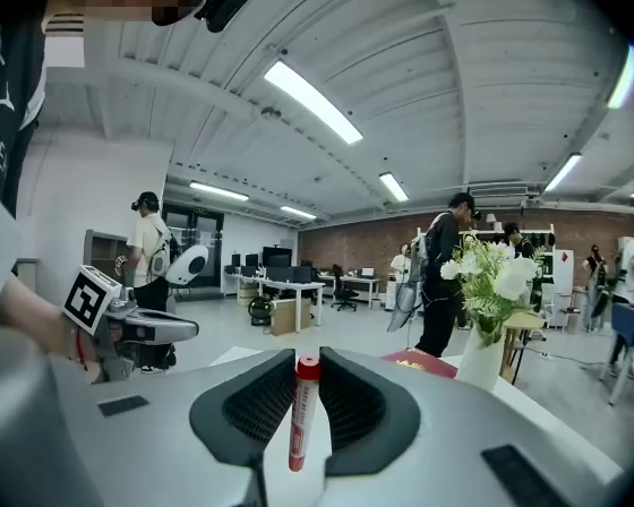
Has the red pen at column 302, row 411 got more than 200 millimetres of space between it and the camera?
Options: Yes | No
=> No
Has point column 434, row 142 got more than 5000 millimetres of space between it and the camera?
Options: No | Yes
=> No
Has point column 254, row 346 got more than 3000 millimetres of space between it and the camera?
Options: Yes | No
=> No
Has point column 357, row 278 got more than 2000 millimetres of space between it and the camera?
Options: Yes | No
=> Yes
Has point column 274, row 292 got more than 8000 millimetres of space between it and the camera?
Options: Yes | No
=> No
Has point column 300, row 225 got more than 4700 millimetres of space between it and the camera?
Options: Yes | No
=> Yes
